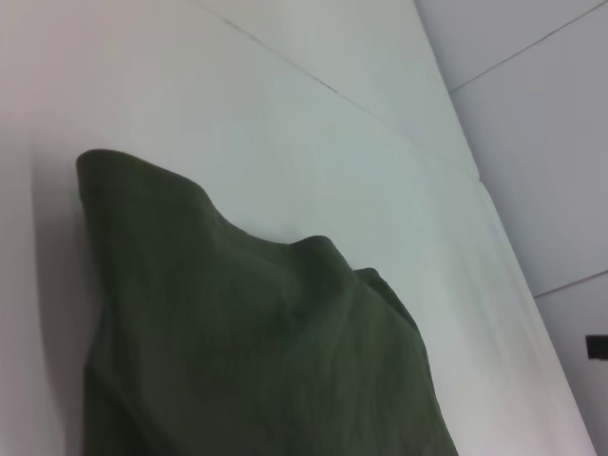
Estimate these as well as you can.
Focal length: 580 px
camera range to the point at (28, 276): 23.5 cm
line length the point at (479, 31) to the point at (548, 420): 64.6 cm
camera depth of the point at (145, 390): 22.2 cm
